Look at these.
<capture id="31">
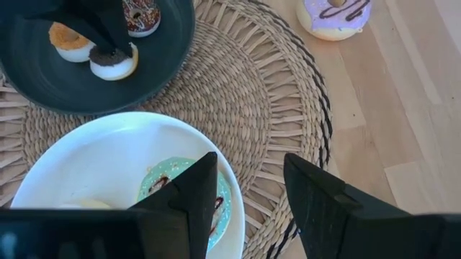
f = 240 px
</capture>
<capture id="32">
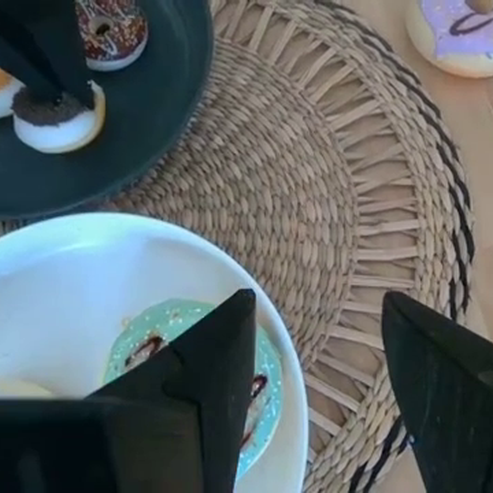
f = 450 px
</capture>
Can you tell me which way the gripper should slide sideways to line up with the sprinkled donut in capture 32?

Right.

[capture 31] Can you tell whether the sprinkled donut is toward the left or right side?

Right.

